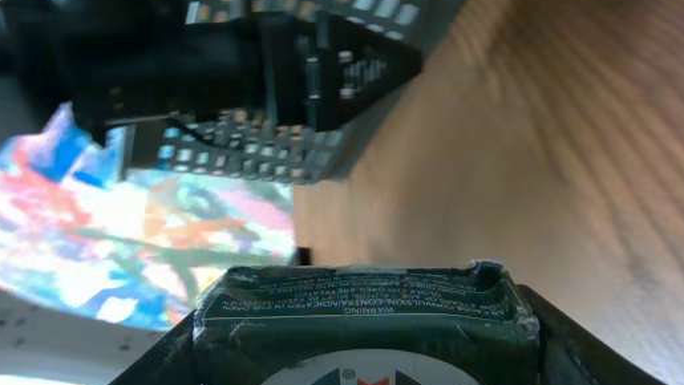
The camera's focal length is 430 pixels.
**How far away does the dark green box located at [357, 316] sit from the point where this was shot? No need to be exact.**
8 cm

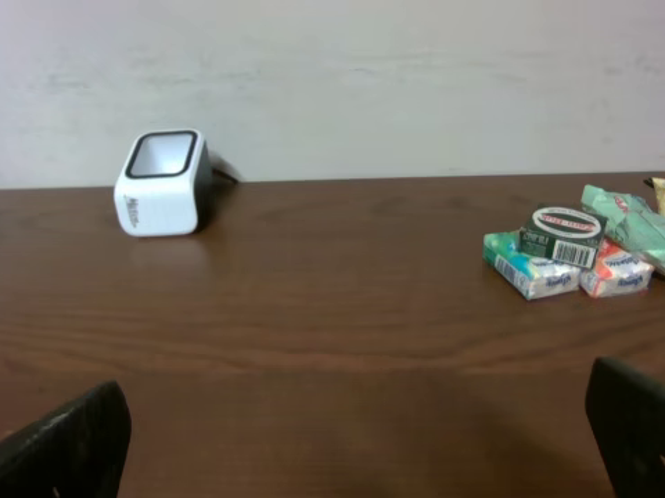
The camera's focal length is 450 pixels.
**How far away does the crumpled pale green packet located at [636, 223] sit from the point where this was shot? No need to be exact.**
38 cm

